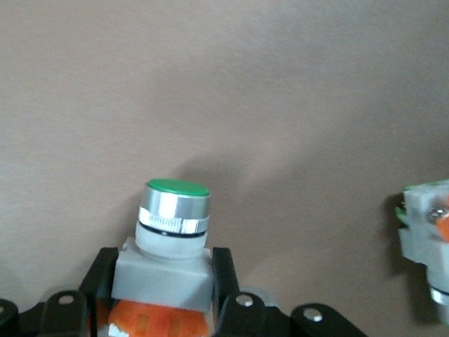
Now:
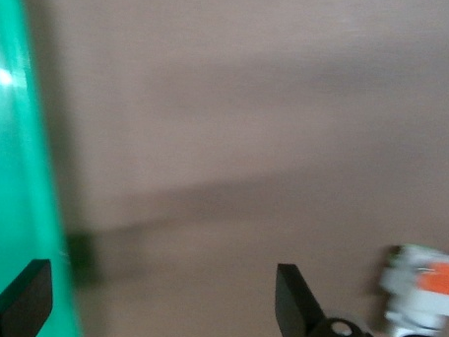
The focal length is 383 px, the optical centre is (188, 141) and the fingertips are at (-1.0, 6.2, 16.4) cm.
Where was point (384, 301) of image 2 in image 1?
[424, 278]
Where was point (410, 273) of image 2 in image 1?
[428, 225]
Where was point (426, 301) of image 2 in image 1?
out of view
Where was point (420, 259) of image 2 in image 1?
[429, 200]
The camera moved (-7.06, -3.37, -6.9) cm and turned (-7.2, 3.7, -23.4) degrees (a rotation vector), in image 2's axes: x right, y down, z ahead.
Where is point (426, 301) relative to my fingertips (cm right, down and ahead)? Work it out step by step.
Match in image 1: out of view, so can't triangulate
Estimated depth ≈ 24.2 cm
Right of the camera ≈ 15.3 cm
Down from the camera ≈ 10.2 cm
Offset = (right, down, depth) − fingertips = (15.3, 10.2, 24.2) − (-1.0, 6.2, 16.4) = (16.3, 4.0, 7.8) cm
If I closed now, would that point be between the fingertips? no
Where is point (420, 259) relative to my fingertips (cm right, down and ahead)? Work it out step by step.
Match in image 1: (429, 200)
Lens distortion: small
With the camera's turn undone = (429, 200) rotated by (7.2, -3.7, 23.4) degrees = (360, 232)
Parallax in x = 360 − 420 = -60 px
Pixels from centre = 360 − 188 = 172 px
Depth = (focal length × move right − pixels from centre × move ahead) ÷ parallax = (383 × (-7.06) − 172 × (-6.9)) ÷ (-60) = (-2703.98 − (-1186.8)) ÷ (-60) = -1517.18 ÷ (-60) = 25.3 cm
Right of the camera ≈ 15.6 cm
Down from the camera ≈ 7.9 cm
Offset = (right, down, depth) − fingertips = (15.6, 7.9, 25.3) − (-1.0, 6.2, 16.4) = (16.6, 1.7, 8.9) cm
If I closed now, would that point be between the fingertips? no
